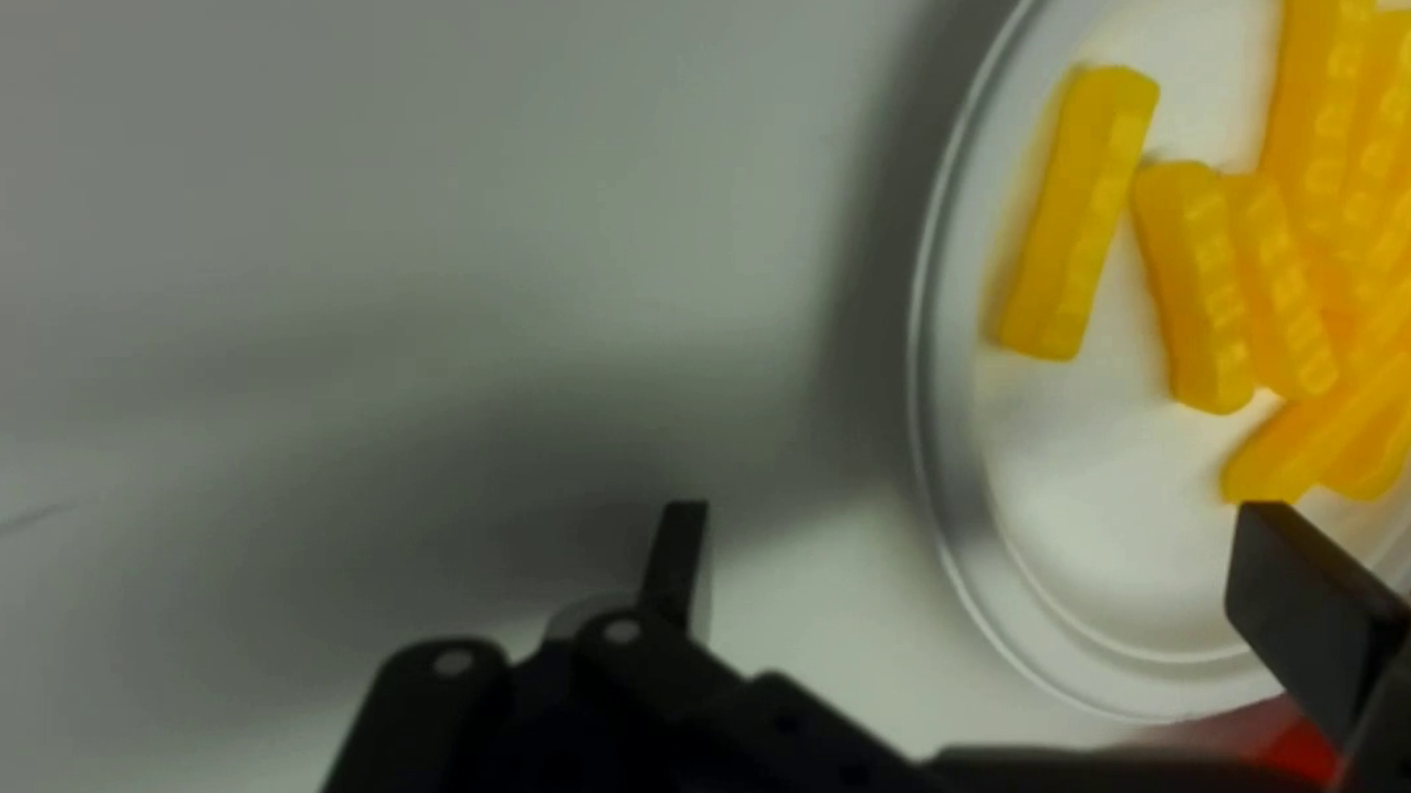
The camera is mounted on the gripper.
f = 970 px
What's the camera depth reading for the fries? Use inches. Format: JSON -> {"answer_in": 7.4}
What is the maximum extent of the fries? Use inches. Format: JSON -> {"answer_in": 2.0}
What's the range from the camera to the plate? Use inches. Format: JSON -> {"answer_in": 8.1}
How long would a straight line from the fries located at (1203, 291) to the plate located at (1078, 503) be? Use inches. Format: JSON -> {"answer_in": 2.0}
